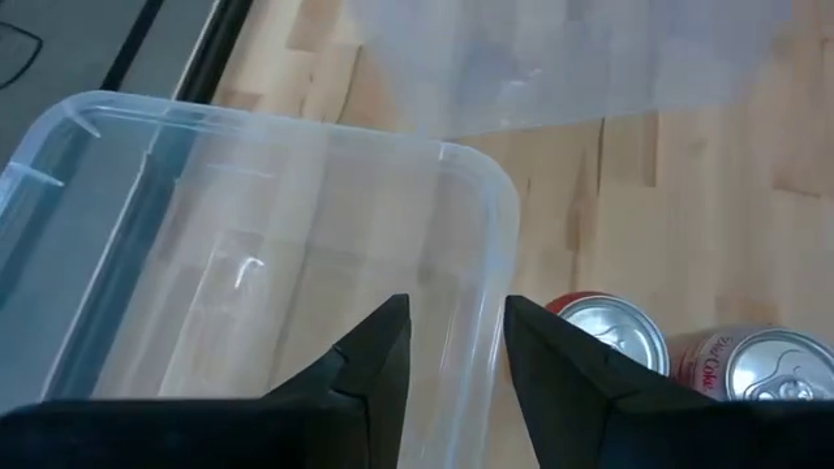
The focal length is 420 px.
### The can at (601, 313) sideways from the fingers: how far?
The side-to-side move that centers the gripper on the can at (601, 313) is 0.072 m right.

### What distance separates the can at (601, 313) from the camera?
In camera coordinates, the can at (601, 313) has a depth of 0.192 m.

